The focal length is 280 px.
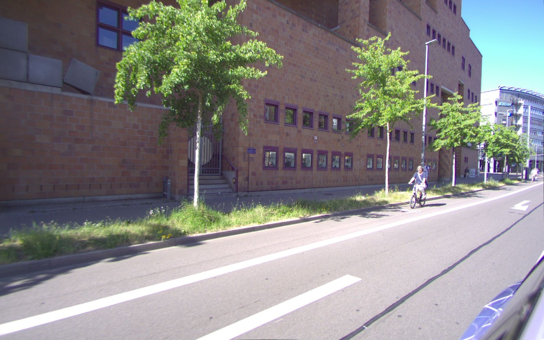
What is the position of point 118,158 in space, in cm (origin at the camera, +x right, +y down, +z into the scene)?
(-508, -28, 952)

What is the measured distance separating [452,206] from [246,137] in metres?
8.86

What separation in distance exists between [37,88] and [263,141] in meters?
7.76

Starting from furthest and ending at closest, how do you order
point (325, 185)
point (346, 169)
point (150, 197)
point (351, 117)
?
point (346, 169) > point (325, 185) > point (351, 117) > point (150, 197)

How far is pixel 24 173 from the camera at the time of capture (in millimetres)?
7995

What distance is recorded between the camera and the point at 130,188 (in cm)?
980

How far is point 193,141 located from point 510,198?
1647 centimetres

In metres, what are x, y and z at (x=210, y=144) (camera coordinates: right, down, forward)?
(-2.46, -0.93, 11.93)

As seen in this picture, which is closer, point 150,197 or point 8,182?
point 8,182

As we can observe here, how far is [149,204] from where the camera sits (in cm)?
897

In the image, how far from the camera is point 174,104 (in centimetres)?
708

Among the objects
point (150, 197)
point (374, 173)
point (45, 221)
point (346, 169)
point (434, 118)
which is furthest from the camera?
point (434, 118)

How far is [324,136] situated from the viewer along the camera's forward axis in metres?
14.9

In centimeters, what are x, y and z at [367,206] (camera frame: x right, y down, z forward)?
(371, 143, 1052)

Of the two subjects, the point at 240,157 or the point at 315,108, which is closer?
the point at 240,157

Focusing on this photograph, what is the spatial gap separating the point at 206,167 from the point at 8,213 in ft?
20.7

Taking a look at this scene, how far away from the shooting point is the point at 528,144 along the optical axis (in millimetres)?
39222

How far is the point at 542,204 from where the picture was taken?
1245 cm

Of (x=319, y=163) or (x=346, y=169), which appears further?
(x=346, y=169)

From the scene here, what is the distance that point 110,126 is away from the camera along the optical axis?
9330 millimetres

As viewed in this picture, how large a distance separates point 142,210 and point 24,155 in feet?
12.2

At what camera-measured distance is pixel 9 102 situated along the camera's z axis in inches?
305

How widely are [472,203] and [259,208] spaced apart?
10.2 metres
